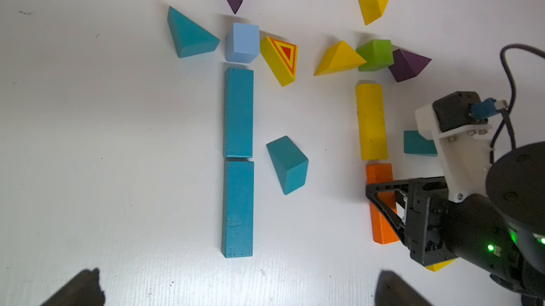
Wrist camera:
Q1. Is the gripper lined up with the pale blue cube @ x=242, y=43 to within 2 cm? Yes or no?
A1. No.

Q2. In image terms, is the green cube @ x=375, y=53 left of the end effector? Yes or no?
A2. No.

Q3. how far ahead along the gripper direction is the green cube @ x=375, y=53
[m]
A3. 0.283 m.

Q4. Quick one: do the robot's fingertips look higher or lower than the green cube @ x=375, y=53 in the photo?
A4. Lower.

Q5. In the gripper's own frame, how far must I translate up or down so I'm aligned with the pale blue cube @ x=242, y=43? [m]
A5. 0.030 m up.

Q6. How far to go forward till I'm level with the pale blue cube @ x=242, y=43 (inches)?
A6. 9.1 in.

